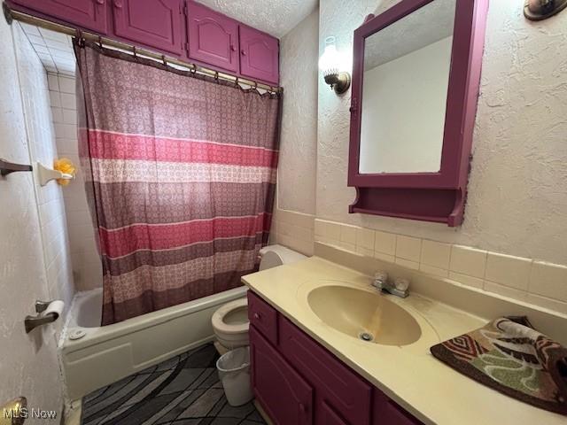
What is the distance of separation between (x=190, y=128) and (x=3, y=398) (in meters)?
1.41

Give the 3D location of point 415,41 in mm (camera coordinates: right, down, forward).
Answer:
(530, -686, 923)

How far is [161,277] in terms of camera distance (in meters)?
1.58

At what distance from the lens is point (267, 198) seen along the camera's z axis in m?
1.95

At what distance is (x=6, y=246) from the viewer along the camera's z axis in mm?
700

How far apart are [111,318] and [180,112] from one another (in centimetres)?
138

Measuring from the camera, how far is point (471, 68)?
0.76 metres

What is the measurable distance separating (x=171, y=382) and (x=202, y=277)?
657 mm

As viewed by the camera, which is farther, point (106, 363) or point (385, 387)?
point (106, 363)

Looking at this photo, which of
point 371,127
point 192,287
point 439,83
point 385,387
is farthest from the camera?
point 192,287

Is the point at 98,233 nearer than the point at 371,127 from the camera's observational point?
No

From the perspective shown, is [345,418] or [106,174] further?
[106,174]

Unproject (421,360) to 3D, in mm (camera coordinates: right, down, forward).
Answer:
(379, 409, 635)

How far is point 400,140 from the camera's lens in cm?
101

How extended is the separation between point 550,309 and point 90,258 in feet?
8.97

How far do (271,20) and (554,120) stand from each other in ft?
5.25

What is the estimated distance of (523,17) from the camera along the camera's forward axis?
703mm

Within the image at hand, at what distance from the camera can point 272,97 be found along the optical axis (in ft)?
5.89

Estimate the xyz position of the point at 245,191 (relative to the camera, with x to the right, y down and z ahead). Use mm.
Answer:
(-299, -165, 1831)

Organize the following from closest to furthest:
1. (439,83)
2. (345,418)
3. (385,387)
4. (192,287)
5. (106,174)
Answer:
(385,387)
(345,418)
(439,83)
(106,174)
(192,287)

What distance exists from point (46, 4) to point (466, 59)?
1.74 metres

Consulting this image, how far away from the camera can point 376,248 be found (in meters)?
1.14

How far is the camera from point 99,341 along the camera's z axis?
1.35m
